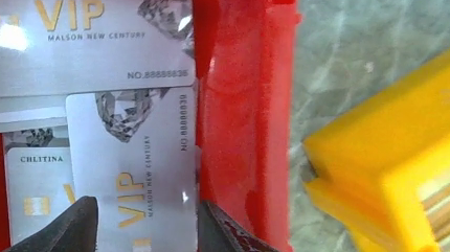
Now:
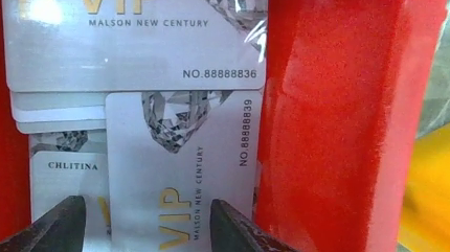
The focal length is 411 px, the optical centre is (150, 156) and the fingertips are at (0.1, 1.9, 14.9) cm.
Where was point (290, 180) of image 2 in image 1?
[218, 159]
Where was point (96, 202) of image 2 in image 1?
[63, 189]
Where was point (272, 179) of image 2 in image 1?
[207, 159]
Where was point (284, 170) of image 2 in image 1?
[214, 151]
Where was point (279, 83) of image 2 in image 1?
[206, 79]
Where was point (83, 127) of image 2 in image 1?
[48, 124]
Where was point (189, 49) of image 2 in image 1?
[131, 56]
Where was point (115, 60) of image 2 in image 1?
[71, 67]
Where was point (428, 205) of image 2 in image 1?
[338, 174]
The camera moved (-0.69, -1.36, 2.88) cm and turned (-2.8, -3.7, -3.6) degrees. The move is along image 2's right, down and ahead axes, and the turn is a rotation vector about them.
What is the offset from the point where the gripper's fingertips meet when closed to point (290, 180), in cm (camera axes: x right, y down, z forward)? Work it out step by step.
In image 1: (218, 159)
Lens distortion: small
With the camera's turn undone = (218, 159) rotated by (2.8, 3.7, 3.6) degrees = (246, 144)
Parallax in x = 246 - 290 = -44 px
Pixels from centre = 246 - 150 = 96 px
Depth = (focal length * move right - pixels from centre * move ahead) / parallax = (411 * (-0.69) - 96 * 2.88) / (-44) = (-283.59 - 276.48) / (-44) = -560.07 / (-44) = 12.7 cm
Right of the camera = (x - centre x) * depth / focal length = (290 - 150) * 12.7 / 411 = 4.3 cm
Down from the camera = (y - centre y) * depth / focal length = (180 - 156) * 12.7 / 411 = 0.7 cm
From the fingertips = (right, down, depth) - fingertips = (4.3, 0.7, 12.7) - (0.1, 1.9, 14.9) = (4.2, -1.2, -2.2) cm
Between the fingers? no
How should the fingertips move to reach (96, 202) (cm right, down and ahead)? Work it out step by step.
In image 1: (63, 189)
Lens distortion: small
With the camera's turn undone = (63, 189) rotated by (2.8, 3.7, 3.6) degrees = (89, 164)
Parallax in y = 164 - 202 = -38 px
Pixels from centre = 164 - 156 = 8 px
Depth = (focal length * move down - pixels from centre * move ahead) / parallax = (411 * (-1.36) - 8 * 2.88) / (-38) = (-558.96 - 23.04) / (-38) = -582 / (-38) = 15.3 cm
Right of the camera = (x - centre x) * depth / focal length = (96 - 150) * 15.3 / 411 = -2.0 cm
Down from the camera = (y - centre y) * depth / focal length = (202 - 156) * 15.3 / 411 = 1.7 cm
From the fingertips = (right, down, depth) - fingertips = (-2.0, 1.7, 15.3) - (0.1, 1.9, 14.9) = (-2.1, -0.2, 0.4) cm
Between the fingers? maybe
